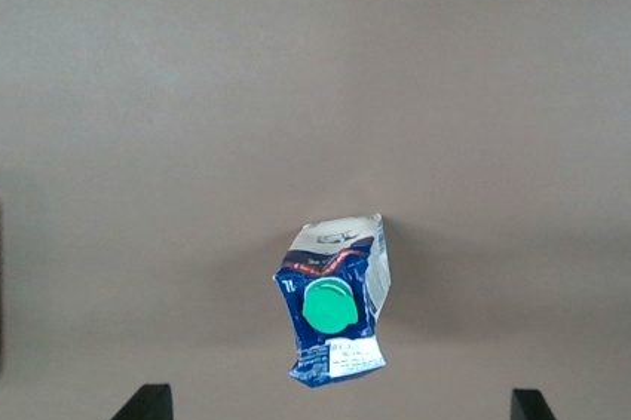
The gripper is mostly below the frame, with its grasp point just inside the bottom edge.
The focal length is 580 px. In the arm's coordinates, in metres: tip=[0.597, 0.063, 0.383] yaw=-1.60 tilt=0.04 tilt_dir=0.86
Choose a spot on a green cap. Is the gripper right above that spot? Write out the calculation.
Green cap: pixel (330, 310)
Where the gripper would land: (378, 234)
Offset right in the image ≈ -0.026 m
Offset up in the image ≈ -0.030 m
Image right, in the arm's axes = (cos(yaw), sin(yaw)) = (cos(-1.60), sin(-1.60)) = (-0.029, -1.000)
Image up, in the arm's axes = (-sin(yaw), cos(yaw)) = (1.000, -0.029)
Move = offset right * image right + offset up * image up = -0.026 * (-0.029, -1.000) + (-0.030) * (1.000, -0.029) = (-0.029, 0.027) m
Goal = tip + move = (0.597, 0.063) + (-0.029, 0.027) = (0.568, 0.090) m
Length of the move = sqrt((-0.029)^2 + 0.027^2) = 0.040 m
Lined up (within 0.02 m)? 0.040 >= 0.02, so no
